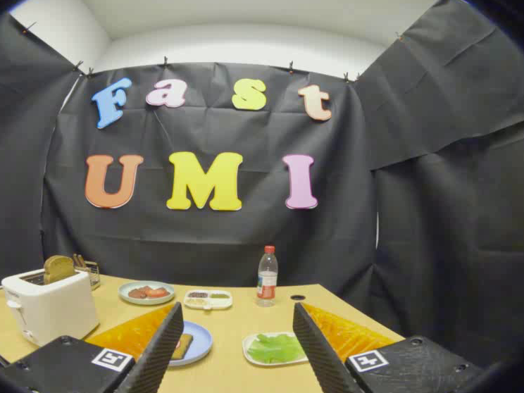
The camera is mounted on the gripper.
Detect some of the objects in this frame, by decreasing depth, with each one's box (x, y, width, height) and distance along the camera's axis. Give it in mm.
- orange letter: [298, 85, 34, 36], 1132 mm
- yellow letter: [232, 79, 35, 32], 1122 mm
- yellow letter: [166, 151, 77, 60], 1087 mm
- orange letter: [85, 155, 59, 53], 980 mm
- plastic bottle: [256, 246, 22, 61], 691 mm
- blue plate: [169, 320, 44, 47], 404 mm
- green lettuce: [247, 334, 58, 29], 374 mm

